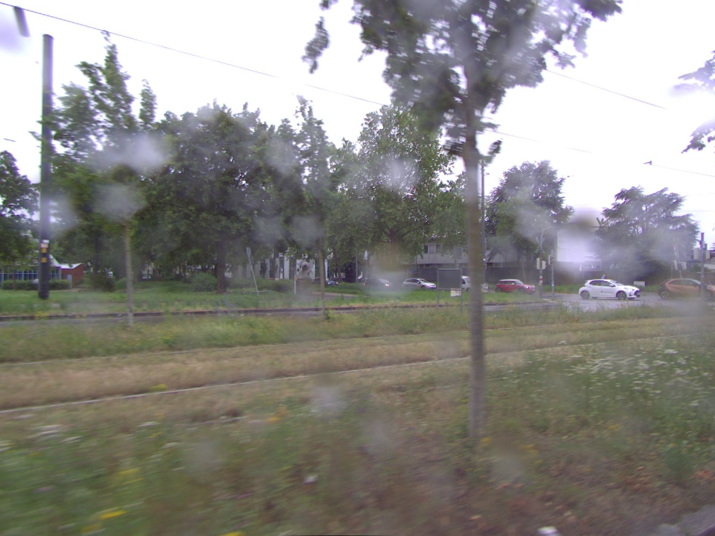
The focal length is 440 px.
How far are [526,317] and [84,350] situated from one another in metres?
12.7

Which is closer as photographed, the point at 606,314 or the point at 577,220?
the point at 606,314

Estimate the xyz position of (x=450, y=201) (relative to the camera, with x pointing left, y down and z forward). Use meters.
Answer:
(-8.93, -6.15, 42.91)

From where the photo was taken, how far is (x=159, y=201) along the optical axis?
93.3ft

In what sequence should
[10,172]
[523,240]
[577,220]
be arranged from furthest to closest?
1. [577,220]
2. [523,240]
3. [10,172]

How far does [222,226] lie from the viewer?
25.8 m

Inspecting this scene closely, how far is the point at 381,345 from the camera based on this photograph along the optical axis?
8.66 meters

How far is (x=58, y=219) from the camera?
29.9 meters

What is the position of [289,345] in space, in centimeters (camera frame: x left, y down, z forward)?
(137, 148, 875)

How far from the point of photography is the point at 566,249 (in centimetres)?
6885

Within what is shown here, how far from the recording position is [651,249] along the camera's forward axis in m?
57.1

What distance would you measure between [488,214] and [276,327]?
207 feet

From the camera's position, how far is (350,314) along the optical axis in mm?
12126

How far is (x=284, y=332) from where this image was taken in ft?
34.3

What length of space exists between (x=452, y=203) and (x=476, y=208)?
26601 millimetres

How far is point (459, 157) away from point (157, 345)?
763 centimetres

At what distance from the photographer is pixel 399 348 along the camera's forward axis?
8.41m

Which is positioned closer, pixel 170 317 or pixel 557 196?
pixel 170 317

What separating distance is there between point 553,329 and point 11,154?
120 ft

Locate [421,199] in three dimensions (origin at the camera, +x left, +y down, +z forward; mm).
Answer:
(-5884, -6015, 40831)

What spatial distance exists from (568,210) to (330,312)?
60.8 meters

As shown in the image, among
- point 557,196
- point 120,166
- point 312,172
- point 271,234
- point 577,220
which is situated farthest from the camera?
point 577,220
